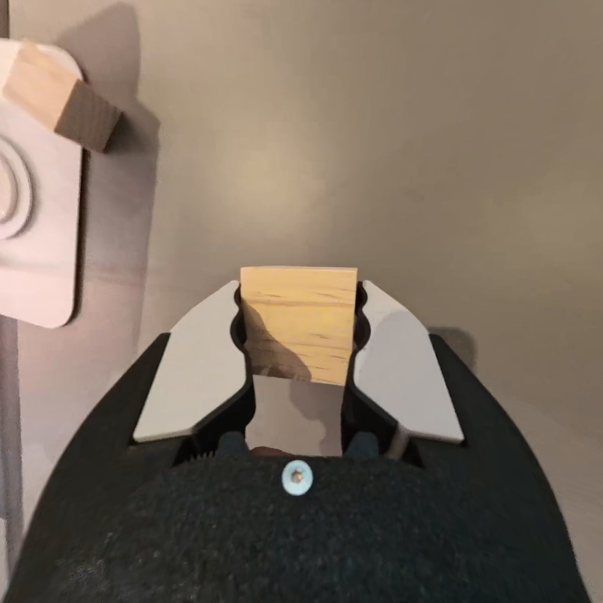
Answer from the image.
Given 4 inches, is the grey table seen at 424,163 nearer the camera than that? Nope
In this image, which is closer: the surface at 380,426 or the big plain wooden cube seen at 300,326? The surface at 380,426, I think.
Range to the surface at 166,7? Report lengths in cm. That's 17.9 centimetres.
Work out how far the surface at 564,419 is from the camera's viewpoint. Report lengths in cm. Roughly 17.4 centimetres from the viewpoint.
